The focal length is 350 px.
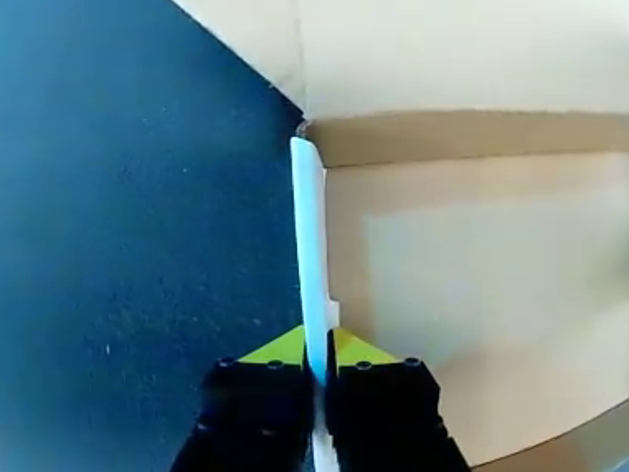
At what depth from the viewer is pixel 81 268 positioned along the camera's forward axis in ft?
0.390

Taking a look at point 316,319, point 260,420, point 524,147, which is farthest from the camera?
point 524,147

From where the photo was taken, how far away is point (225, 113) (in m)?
0.119

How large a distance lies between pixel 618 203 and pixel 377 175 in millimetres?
121

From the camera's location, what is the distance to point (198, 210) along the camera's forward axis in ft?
0.390

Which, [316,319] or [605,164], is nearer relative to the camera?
[316,319]

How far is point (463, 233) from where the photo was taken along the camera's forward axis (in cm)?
11.8

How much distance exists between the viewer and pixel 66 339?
119mm

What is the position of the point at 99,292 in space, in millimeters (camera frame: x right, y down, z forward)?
(-85, 25, 119)

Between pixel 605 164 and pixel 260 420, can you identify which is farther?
pixel 605 164

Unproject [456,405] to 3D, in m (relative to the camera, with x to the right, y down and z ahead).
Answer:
(0.055, 0.068, 0.118)

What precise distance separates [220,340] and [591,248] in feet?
0.516

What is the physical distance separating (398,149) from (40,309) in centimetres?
16.5

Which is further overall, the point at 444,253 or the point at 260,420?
the point at 444,253

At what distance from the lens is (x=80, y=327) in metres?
0.119

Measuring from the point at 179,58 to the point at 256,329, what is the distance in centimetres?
10.9

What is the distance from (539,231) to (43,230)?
20.7 cm

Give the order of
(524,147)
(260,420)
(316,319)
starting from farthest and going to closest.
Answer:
(524,147), (316,319), (260,420)

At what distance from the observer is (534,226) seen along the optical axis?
0.386ft

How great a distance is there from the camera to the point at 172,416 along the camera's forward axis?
0.390 feet

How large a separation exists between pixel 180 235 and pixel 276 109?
5.7 centimetres

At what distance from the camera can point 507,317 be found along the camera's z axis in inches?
4.63

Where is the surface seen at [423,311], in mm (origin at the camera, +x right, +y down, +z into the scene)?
(38, 27, 118)
